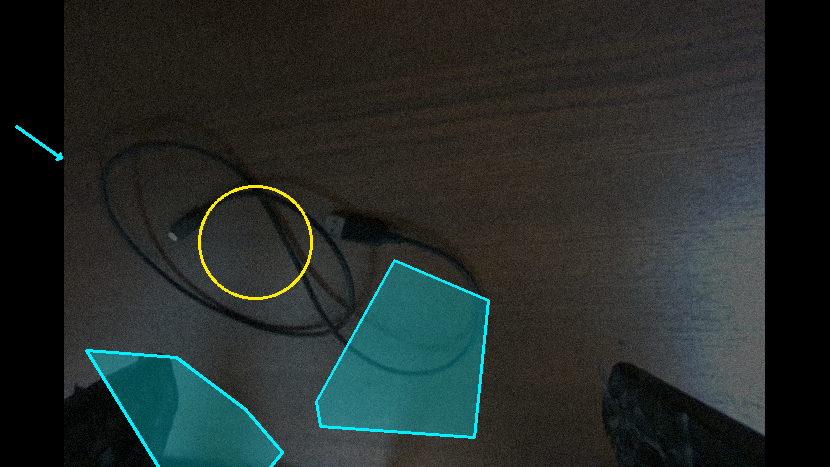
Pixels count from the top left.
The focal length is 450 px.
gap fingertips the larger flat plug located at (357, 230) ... 7.2 inches.
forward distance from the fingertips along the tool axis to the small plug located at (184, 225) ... 8.4 inches.
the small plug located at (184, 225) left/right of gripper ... Left.
